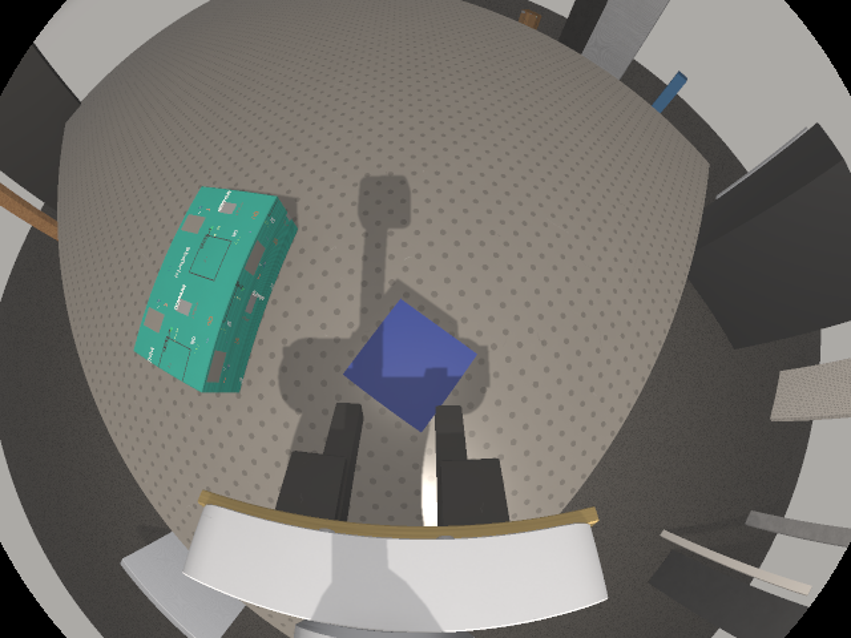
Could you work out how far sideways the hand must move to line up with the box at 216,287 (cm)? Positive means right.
-12
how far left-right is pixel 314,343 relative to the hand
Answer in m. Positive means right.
-0.07
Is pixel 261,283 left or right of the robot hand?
left
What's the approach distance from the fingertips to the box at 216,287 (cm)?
6
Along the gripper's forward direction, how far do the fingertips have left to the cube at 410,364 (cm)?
3
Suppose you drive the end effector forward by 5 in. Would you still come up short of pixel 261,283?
no
